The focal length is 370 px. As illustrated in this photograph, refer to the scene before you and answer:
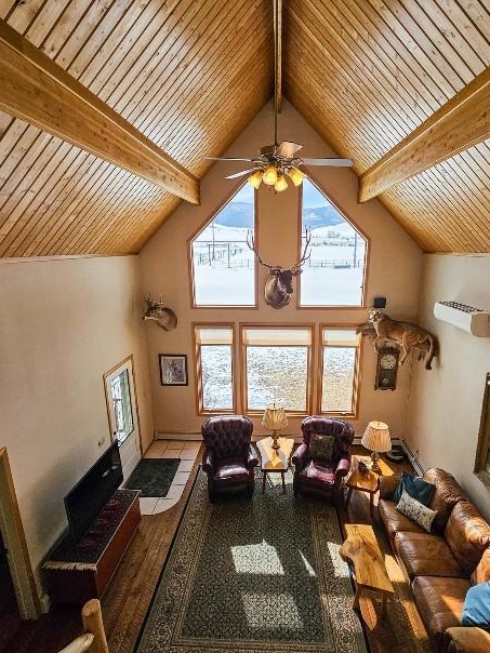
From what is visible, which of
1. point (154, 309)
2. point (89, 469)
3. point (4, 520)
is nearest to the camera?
point (4, 520)

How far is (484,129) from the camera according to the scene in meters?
2.54

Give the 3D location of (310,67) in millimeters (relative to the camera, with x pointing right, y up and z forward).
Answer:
(801, 3112, 4433)

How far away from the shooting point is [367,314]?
6.99 m

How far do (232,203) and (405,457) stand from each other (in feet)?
19.3

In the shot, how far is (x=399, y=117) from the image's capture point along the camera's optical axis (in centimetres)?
373

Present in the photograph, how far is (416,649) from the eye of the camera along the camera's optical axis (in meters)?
3.70

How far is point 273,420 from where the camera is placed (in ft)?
20.1

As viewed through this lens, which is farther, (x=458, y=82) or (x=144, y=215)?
(x=144, y=215)

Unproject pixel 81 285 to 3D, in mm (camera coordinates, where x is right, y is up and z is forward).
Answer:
(-2184, 544, 5105)

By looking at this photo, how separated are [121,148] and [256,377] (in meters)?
5.07

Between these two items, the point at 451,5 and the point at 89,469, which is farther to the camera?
the point at 89,469

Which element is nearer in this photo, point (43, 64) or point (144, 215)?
point (43, 64)

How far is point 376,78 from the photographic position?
11.4 feet

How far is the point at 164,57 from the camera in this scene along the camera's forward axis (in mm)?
3202

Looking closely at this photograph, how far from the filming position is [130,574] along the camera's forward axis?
4.70 m

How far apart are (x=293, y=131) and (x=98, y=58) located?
4529mm

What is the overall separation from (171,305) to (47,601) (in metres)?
4.66

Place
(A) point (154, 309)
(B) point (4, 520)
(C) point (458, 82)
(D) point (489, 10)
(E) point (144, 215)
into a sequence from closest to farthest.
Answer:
1. (D) point (489, 10)
2. (C) point (458, 82)
3. (B) point (4, 520)
4. (E) point (144, 215)
5. (A) point (154, 309)

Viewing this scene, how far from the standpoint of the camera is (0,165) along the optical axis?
9.09 feet

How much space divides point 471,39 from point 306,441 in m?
5.58

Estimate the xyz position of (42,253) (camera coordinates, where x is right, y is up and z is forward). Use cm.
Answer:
(-226, 82, 428)

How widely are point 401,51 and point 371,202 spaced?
3866 millimetres
